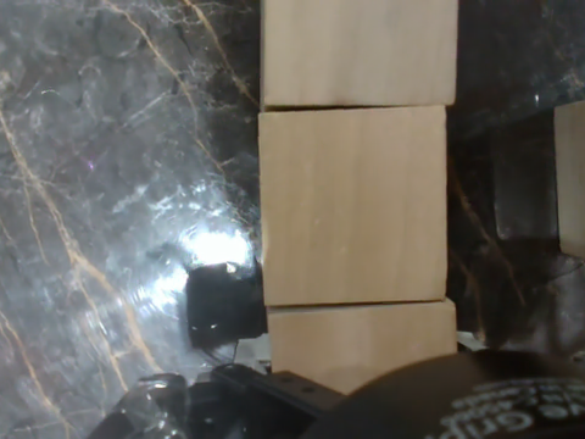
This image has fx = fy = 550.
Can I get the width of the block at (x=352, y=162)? approx. 57 mm
